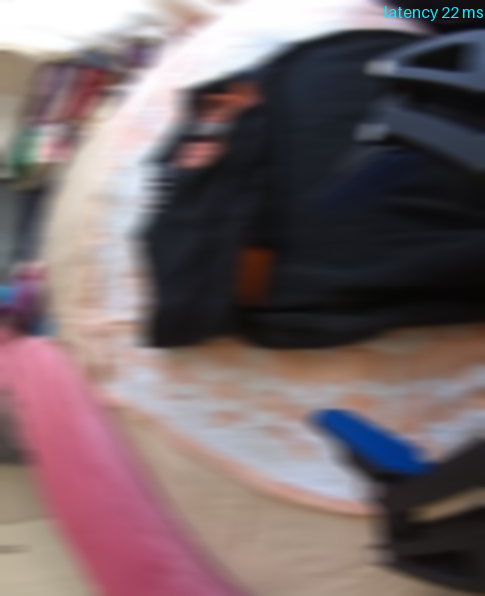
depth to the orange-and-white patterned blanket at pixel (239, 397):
238 millimeters.
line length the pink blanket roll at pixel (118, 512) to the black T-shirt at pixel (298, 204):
476 millimeters.
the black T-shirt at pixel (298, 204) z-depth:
210 millimeters.
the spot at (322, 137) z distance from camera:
193 millimeters.
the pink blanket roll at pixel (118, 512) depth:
272 millimeters.
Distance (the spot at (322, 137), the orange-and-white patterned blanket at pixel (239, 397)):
251 millimeters.
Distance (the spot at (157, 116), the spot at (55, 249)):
743 millimeters.
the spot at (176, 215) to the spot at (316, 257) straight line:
167 millimeters.
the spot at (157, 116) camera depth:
421 millimeters.
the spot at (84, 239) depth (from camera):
584 millimeters.
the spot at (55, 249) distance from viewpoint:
857 millimeters.
